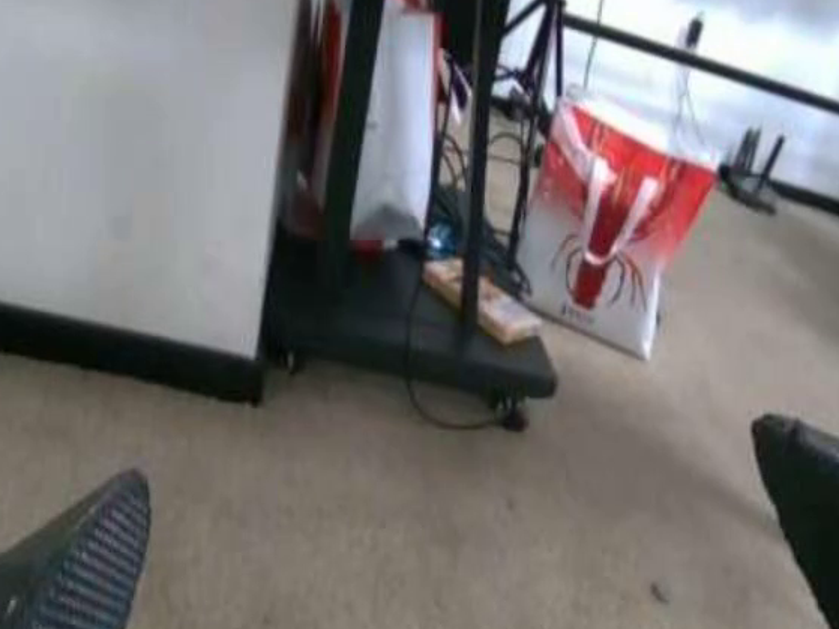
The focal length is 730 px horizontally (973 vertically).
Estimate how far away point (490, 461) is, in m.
0.952
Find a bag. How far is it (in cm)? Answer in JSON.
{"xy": [619, 198], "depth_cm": 124.8}
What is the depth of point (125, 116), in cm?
77.6
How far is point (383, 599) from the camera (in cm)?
72.4
